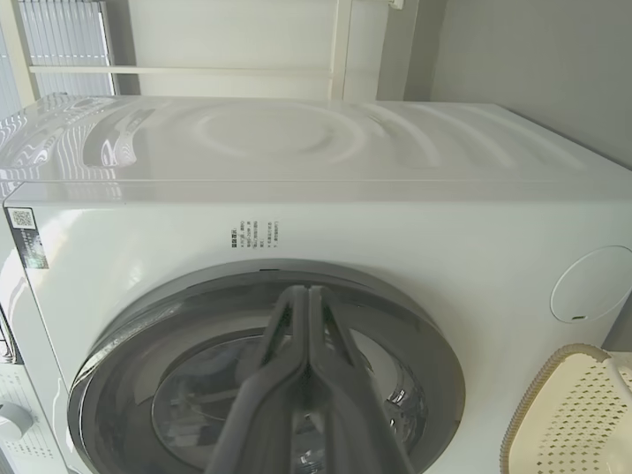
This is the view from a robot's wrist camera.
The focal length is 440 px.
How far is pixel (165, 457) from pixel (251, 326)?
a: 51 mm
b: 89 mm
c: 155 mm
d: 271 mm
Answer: d
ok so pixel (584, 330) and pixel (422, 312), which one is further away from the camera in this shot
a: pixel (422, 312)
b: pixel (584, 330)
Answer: b
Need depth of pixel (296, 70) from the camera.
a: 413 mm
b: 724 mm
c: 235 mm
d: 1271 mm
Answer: d
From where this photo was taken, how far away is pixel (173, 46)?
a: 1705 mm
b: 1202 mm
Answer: b
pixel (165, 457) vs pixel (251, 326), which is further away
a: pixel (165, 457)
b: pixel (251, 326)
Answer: a
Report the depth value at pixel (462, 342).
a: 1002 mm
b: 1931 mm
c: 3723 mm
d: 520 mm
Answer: d
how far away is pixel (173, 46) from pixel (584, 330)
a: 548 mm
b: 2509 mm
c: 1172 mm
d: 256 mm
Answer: c
